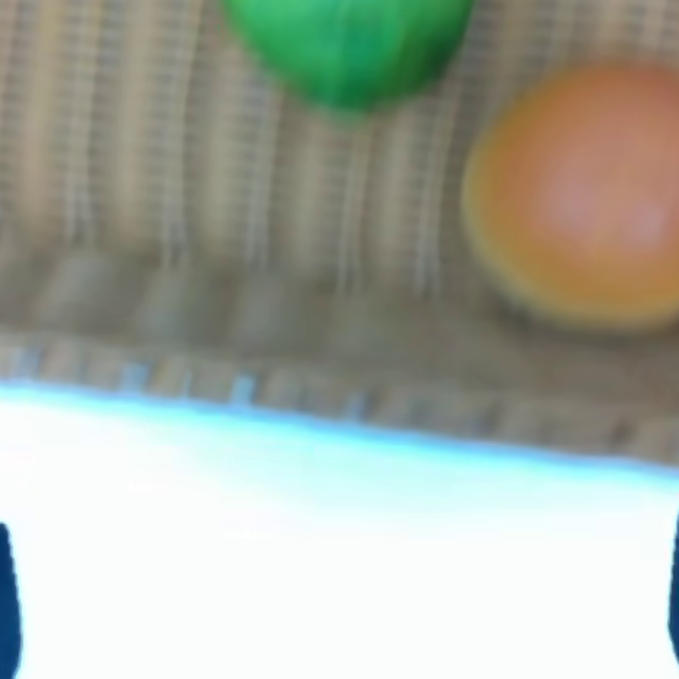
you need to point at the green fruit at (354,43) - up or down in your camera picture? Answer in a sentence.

It's up.

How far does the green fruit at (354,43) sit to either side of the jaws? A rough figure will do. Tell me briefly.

Close to 5 millimetres right.

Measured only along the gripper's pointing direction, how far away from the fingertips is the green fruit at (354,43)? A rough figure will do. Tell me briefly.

102 millimetres ahead.

